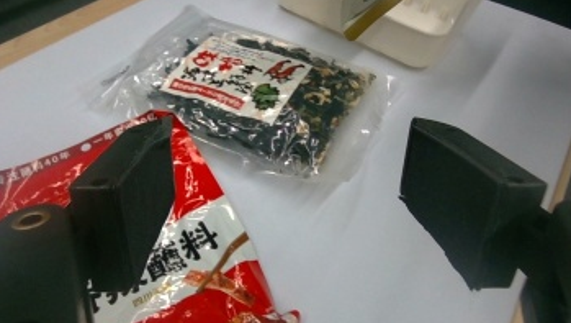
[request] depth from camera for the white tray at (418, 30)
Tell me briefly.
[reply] About 14.5 in from the camera.
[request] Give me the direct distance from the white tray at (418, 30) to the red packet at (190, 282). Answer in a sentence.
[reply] It's about 12.7 in.
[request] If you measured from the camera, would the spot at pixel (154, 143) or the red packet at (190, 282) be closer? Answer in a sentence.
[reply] The closer one is the spot at pixel (154, 143).
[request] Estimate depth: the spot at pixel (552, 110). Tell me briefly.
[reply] 15.5 in, roughly.
